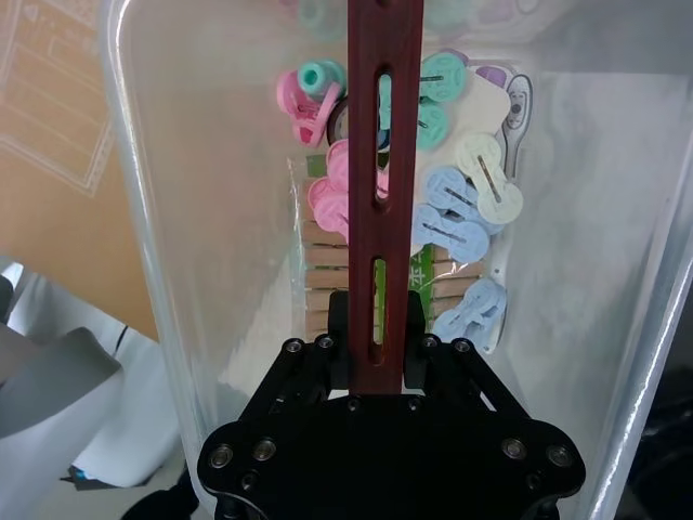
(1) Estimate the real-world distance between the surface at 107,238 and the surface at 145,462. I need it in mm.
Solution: 675
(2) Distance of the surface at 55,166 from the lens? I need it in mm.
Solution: 486
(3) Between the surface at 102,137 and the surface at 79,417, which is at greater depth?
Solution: surface at 79,417
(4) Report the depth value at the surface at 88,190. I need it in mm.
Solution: 491
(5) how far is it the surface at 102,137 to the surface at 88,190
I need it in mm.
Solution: 66
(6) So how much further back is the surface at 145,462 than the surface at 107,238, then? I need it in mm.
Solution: 445
